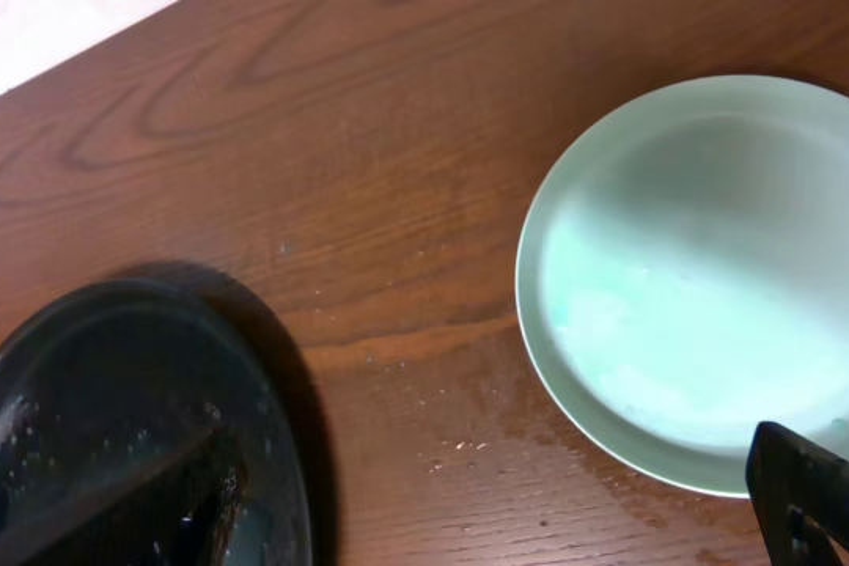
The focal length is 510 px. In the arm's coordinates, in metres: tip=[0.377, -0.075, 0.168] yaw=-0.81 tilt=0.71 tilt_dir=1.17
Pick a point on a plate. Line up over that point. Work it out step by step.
Plate: at (749, 266)
Going straight down, the gripper lands at: (598, 423)
Offset right in the picture ≈ 0.072 m
Offset up in the picture ≈ 0.073 m
Picture right, in the arm's axes = (cos(yaw), sin(yaw)) = (cos(-0.81), sin(-0.81)) = (0.689, -0.724)
Picture up, in the arm's axes = (-sin(yaw), cos(yaw)) = (0.724, 0.689)
Move = offset right × picture right + offset up × picture up = 0.072 × (0.689, -0.724) + 0.073 × (0.724, 0.689) = (0.102, -0.002) m
Target = tip + move = (0.377, -0.075) + (0.102, -0.002) = (0.479, -0.077) m
Distance to move = √(0.102² + (-0.002)²) = 0.102 m
Lined up to begin with (within 0.02 m)? 0.102 ≥ 0.02, so no
